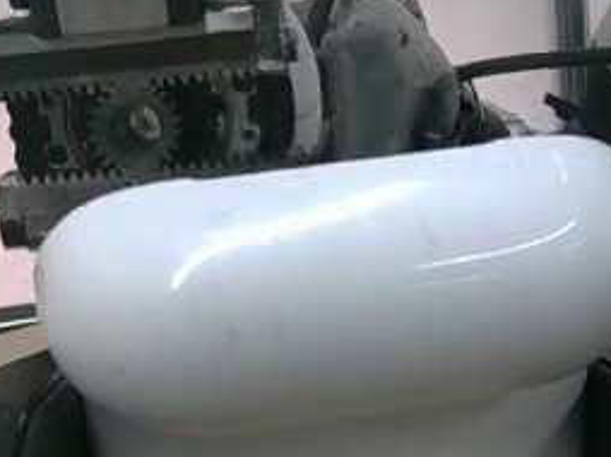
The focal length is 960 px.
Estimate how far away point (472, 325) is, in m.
0.077
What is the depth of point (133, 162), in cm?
16.3
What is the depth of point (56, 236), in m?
0.083
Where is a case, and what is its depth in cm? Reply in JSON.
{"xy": [335, 371], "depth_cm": 7.8}
